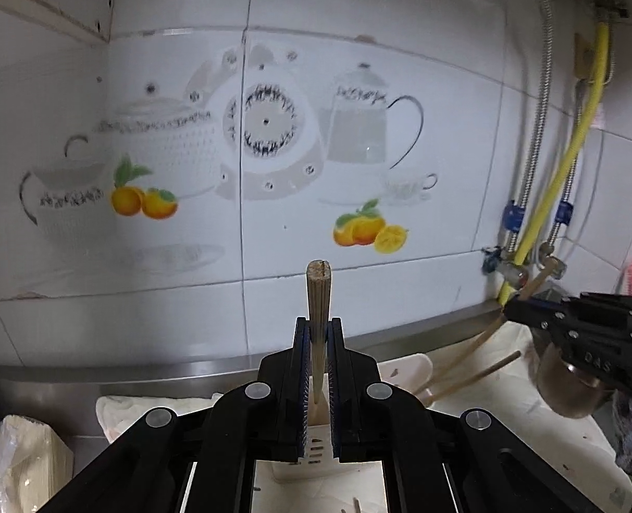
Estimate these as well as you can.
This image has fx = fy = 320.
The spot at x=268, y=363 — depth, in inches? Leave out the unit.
3.8
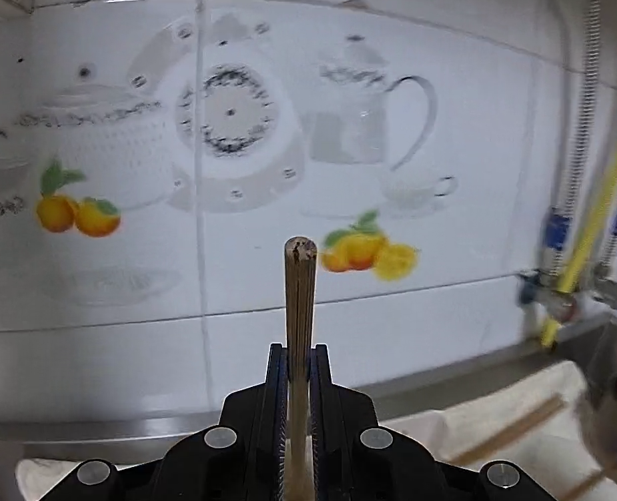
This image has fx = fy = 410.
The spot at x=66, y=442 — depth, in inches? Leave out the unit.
11.8
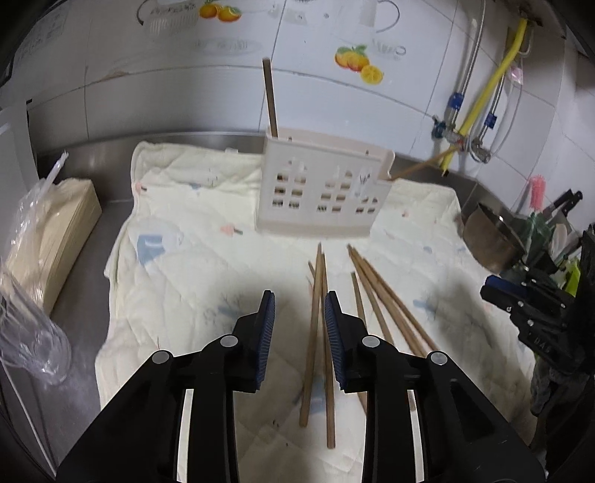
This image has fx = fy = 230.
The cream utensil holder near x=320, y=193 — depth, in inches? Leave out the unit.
11.6
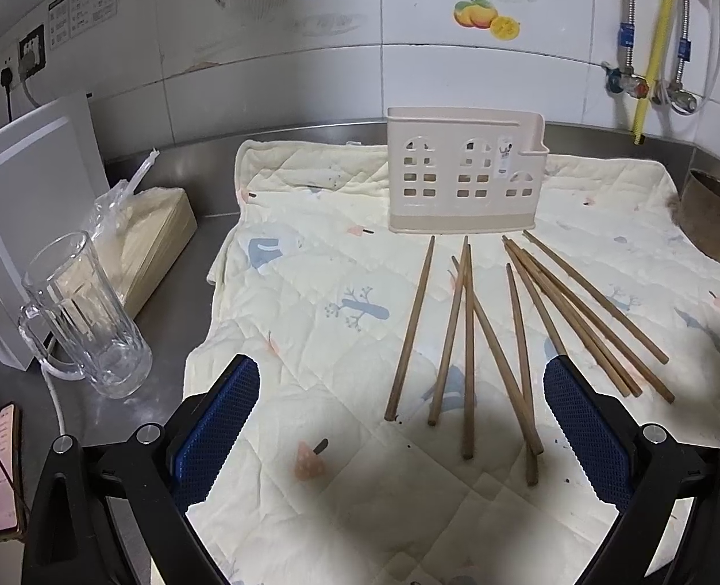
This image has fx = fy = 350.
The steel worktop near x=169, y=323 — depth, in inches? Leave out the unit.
13.5
